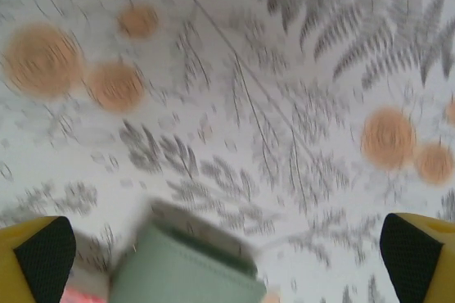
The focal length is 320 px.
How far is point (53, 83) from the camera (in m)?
0.172
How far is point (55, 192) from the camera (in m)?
0.173
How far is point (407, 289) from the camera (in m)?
0.081
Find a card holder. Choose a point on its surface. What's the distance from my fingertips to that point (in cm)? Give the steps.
Where the fingertips would meet: at (226, 229), depth ≈ 9.4 cm
Card holder: at (174, 271), depth ≈ 17.0 cm
Forward = object depth - fingertip depth = 17.0 - 9.4 = 7.6 cm
Right of the fingertips ≈ -2.6 cm
Down from the fingertips ≈ 5.1 cm
Total distance = √(forward² + right² + down²) = √(7.6² + (-2.6)² + 5.1²) = 9.5 cm
